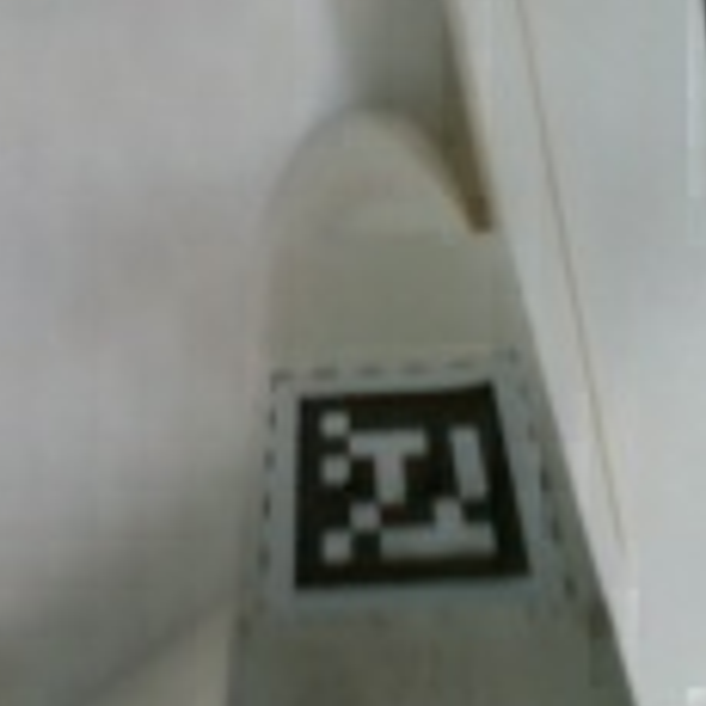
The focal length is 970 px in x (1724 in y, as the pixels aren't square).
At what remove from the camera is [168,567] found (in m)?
0.16

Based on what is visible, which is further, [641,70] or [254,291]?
[254,291]

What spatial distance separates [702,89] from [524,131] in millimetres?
22

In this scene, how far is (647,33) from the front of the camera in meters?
0.12

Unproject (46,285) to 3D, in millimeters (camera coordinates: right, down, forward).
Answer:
(-47, -6, 148)

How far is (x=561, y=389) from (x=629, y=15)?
2.9cm

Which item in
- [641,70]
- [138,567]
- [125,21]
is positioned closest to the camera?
[641,70]

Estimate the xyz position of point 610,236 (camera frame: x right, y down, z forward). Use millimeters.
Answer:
(33, -8, 125)

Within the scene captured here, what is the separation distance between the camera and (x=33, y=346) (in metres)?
0.15

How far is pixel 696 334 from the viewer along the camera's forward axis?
0.13m

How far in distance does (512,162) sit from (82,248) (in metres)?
0.07

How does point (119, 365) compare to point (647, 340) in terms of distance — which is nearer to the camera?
point (647, 340)

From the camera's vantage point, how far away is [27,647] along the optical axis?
0.531 ft

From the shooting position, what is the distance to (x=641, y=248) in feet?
0.41

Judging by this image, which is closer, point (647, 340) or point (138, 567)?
point (647, 340)

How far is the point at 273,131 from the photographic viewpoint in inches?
5.74

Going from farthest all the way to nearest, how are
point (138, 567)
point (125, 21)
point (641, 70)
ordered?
point (138, 567)
point (125, 21)
point (641, 70)

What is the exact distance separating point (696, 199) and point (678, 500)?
2.5 centimetres

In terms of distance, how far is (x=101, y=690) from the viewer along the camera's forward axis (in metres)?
0.17

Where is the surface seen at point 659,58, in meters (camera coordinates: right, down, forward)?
(0.038, -0.020, 0.120)

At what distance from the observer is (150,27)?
141 mm

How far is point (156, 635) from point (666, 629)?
82 millimetres

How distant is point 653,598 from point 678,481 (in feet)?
0.04
